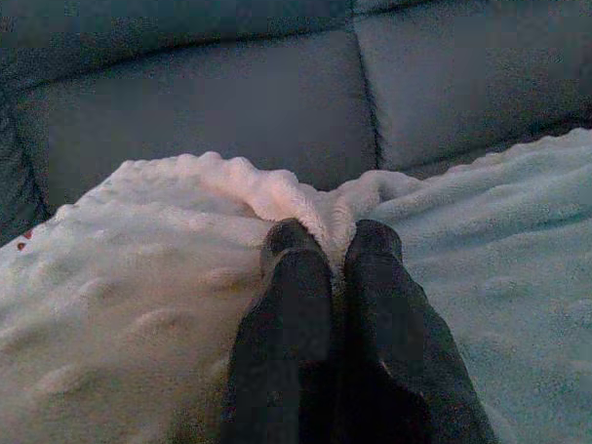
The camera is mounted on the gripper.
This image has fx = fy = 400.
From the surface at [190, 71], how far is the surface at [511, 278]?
approx. 56.4 centimetres
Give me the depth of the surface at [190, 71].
approx. 57.0 centimetres
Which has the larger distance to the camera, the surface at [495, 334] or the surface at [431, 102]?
the surface at [431, 102]
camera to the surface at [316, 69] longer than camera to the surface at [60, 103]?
yep
